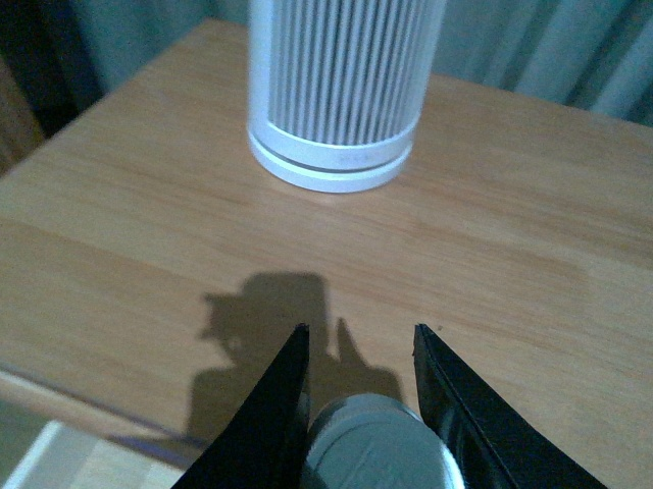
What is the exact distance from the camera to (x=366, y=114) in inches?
9.67

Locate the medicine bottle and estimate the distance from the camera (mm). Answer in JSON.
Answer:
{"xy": [383, 448], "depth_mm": 71}

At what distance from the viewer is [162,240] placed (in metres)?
0.24

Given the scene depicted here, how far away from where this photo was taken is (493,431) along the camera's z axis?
0.217 feet

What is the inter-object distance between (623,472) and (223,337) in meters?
0.20

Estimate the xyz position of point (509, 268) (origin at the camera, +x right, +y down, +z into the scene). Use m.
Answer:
(0.114, 0.012, 0.252)

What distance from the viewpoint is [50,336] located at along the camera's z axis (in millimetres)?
197

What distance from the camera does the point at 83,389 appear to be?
184 mm

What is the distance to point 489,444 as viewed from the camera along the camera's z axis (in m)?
0.06

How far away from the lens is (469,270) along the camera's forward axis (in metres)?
0.25

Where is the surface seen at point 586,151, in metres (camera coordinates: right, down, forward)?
(0.221, -0.084, 0.343)

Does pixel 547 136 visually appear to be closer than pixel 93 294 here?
No

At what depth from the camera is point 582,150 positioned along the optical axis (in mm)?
343

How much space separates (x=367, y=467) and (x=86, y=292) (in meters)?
0.20

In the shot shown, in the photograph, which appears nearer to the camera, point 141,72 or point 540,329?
point 540,329

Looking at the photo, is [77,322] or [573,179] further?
[573,179]

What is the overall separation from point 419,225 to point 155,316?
0.555 feet

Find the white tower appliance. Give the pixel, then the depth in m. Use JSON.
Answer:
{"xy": [342, 92], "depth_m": 0.234}

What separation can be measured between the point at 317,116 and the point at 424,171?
10.1 centimetres
